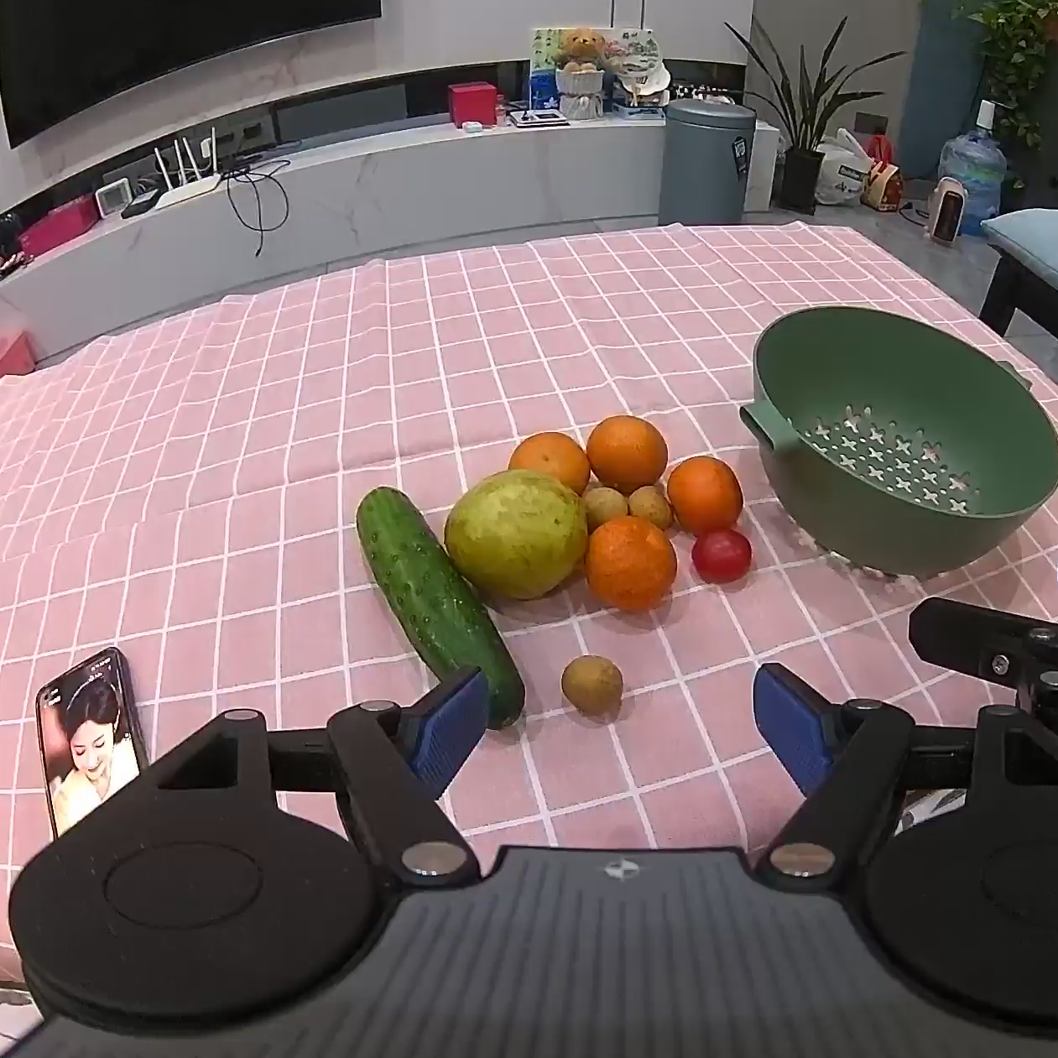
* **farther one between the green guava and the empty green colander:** The empty green colander
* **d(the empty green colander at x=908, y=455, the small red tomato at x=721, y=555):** 18.9 cm
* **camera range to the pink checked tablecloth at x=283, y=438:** 39.6 cm
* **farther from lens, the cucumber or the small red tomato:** The small red tomato
